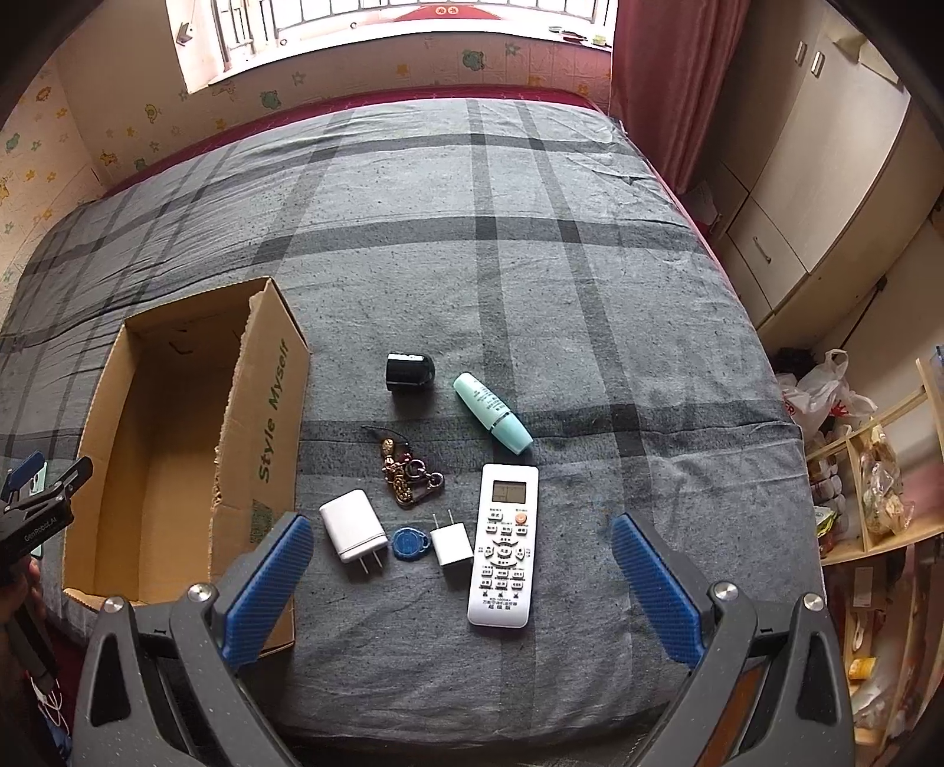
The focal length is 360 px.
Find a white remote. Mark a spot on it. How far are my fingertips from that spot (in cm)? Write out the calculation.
Where the fingertips would meet: at (468, 509), depth ≈ 12.9 cm
White remote: at (502, 566), depth ≈ 25.8 cm
Forward = object depth - fingertip depth = 25.8 - 12.9 = 12.9 cm
Right of the fingertips ≈ 2.7 cm
Down from the fingertips ≈ 8.3 cm
Straight-line distance = sqrt(forward^2 + right^2 + down^2) = sqrt(12.9^2 + 2.7^2 + 8.3^2) = 15.6 cm
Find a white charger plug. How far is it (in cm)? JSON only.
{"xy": [355, 531], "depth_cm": 26.5}
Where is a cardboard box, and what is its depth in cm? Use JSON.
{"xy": [194, 413], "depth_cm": 32.5}
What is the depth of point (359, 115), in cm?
59.9
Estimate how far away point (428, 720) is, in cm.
21.1
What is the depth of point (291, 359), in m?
0.307
